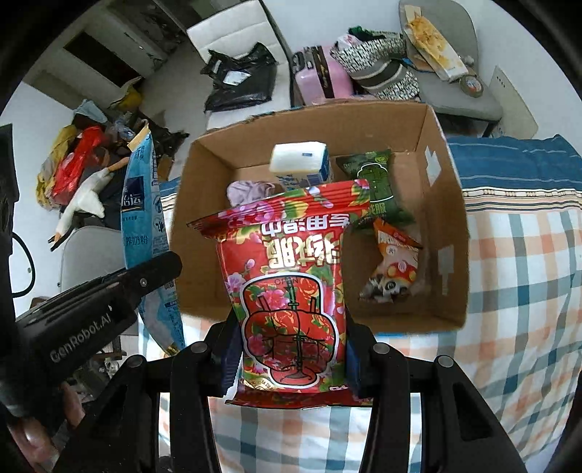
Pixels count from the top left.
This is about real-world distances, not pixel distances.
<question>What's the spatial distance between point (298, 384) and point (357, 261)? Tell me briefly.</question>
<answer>0.212 m</answer>
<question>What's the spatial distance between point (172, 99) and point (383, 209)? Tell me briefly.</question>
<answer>2.722 m</answer>
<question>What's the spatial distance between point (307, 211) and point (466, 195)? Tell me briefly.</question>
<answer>0.307 m</answer>
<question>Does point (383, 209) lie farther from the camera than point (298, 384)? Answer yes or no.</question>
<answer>Yes</answer>
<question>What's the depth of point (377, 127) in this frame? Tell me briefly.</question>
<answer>About 0.246 m from the camera.</answer>
